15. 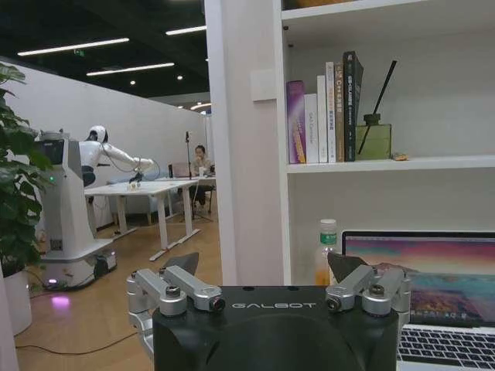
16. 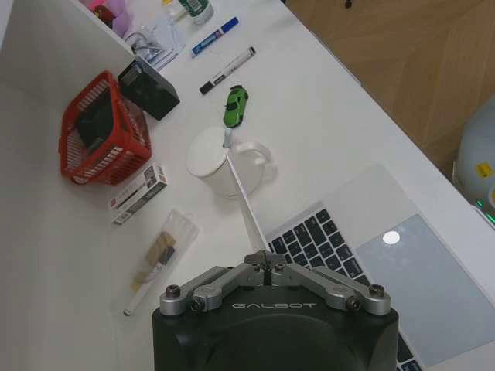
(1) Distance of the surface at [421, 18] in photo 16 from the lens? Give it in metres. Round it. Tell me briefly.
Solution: About 1.4 m.
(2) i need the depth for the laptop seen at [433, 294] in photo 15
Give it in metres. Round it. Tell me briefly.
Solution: Somewhere near 0.6 m.
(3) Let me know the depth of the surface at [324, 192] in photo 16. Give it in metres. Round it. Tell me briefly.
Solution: Close to 0.4 m.
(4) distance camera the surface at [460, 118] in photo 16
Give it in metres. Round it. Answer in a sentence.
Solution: That's 1.2 m.
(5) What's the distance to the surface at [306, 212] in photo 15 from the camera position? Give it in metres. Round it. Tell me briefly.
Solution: Somewhere near 1.0 m.
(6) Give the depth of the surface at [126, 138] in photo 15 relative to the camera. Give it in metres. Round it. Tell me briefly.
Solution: 5.0 m or so.
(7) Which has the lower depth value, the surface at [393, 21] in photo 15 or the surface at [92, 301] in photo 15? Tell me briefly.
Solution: The surface at [393, 21] in photo 15.
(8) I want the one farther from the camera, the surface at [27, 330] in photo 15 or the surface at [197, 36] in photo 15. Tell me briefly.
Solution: Farther: the surface at [197, 36] in photo 15
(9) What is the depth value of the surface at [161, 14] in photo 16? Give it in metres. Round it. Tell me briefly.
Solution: Roughly 0.9 m from the viewpoint.
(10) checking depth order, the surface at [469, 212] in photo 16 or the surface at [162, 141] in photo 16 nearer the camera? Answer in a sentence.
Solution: The surface at [469, 212] in photo 16 is nearer.
